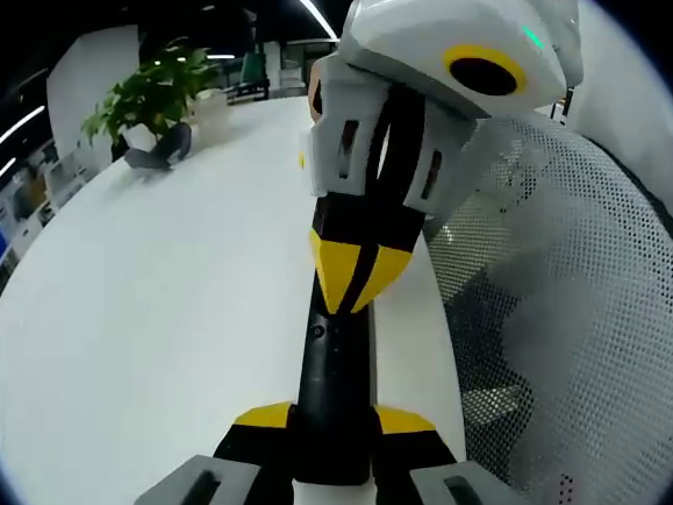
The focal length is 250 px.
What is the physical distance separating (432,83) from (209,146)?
22.05 inches

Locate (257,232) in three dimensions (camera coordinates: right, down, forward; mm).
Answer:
(-79, -21, 238)

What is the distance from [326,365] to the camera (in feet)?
0.437

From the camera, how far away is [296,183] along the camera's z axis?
31.4cm

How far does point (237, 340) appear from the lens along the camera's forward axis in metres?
0.152

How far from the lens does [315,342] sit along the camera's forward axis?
0.146 metres

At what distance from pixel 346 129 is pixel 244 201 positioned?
21.3cm

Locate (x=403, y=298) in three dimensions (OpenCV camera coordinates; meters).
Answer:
(0.051, 0.034, 0.178)

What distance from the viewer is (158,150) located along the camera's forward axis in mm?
414

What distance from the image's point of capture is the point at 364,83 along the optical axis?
94mm

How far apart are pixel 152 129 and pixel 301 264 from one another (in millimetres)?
526

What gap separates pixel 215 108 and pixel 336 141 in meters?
0.511

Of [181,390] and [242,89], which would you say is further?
[242,89]

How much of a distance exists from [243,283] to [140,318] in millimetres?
106

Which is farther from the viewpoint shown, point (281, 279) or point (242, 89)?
point (242, 89)

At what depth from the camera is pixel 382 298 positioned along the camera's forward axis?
17.8 cm

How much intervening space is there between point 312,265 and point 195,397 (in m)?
0.135

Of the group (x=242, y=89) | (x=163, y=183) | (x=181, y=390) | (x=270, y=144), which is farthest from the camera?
(x=242, y=89)

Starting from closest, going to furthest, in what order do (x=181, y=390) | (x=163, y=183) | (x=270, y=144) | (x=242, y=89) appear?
(x=181, y=390) < (x=163, y=183) < (x=270, y=144) < (x=242, y=89)

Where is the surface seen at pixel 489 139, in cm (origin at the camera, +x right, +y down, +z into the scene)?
(15.1, -11.9, 19.3)

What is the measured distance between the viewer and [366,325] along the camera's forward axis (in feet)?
0.508

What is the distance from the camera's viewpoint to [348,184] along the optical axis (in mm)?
116

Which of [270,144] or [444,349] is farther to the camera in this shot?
[270,144]
